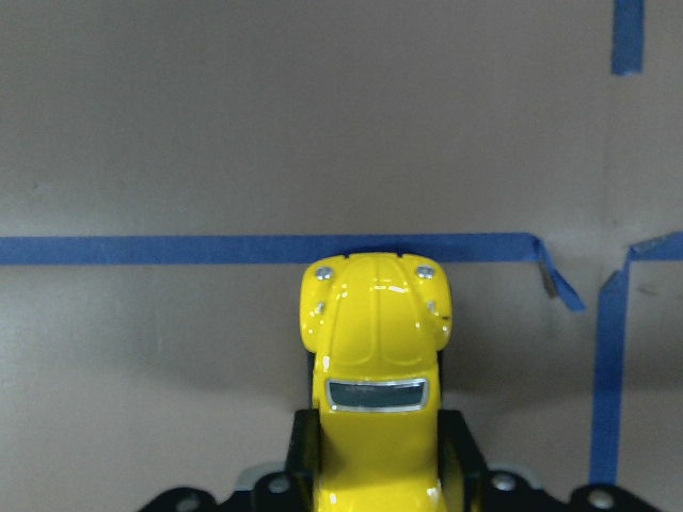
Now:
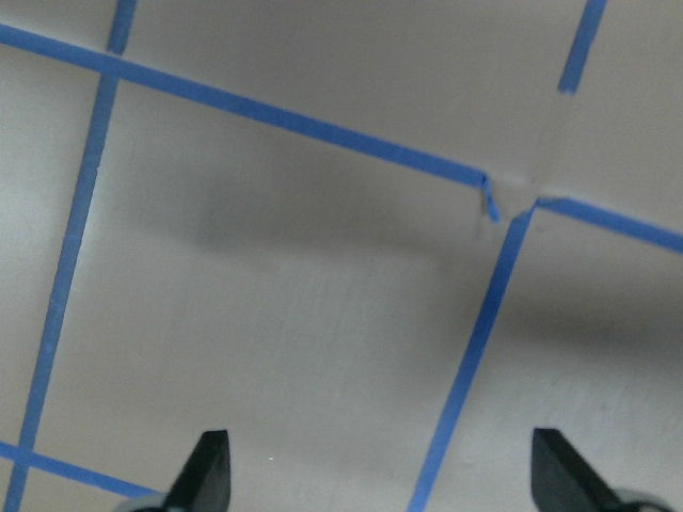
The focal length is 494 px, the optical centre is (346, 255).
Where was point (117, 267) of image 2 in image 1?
out of view
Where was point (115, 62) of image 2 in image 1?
out of view
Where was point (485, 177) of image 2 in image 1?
[537, 241]
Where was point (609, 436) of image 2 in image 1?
out of view
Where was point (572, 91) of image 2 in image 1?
[636, 66]
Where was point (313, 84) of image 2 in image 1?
[228, 184]
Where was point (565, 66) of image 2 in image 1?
[612, 32]
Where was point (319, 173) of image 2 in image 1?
[281, 311]
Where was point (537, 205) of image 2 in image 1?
[632, 257]
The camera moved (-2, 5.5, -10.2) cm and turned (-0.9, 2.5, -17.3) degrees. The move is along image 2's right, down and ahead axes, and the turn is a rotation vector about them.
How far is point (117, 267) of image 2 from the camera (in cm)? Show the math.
In image 1: out of view, so can't triangulate
Depth ≈ 28.8 cm
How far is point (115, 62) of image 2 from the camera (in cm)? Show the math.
In image 1: out of view, so can't triangulate
Depth ≈ 27.0 cm
